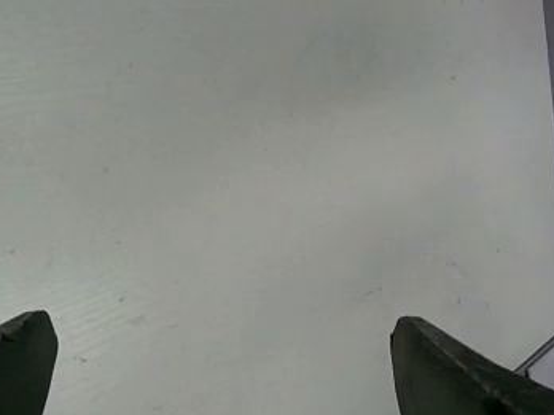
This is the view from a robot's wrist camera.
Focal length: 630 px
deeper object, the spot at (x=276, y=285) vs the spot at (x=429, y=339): The spot at (x=276, y=285).
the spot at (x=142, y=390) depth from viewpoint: 33.8 cm.
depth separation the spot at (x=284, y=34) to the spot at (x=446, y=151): 13.2 cm.
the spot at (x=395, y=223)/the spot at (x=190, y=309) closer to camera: The spot at (x=190, y=309).
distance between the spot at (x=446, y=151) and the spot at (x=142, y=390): 34.0 cm.
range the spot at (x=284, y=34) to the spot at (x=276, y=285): 16.4 cm.
